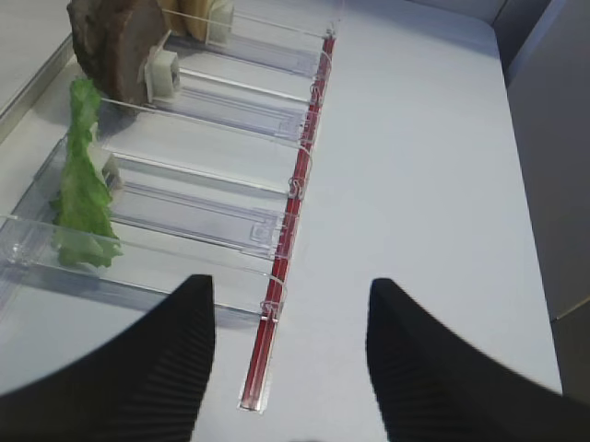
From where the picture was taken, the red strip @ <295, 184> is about 37.0 centimetres away.
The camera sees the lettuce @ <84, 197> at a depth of 25.5 centimetres.
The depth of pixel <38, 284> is 28.8 centimetres.
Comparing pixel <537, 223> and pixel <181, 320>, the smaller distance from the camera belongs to pixel <181, 320>.
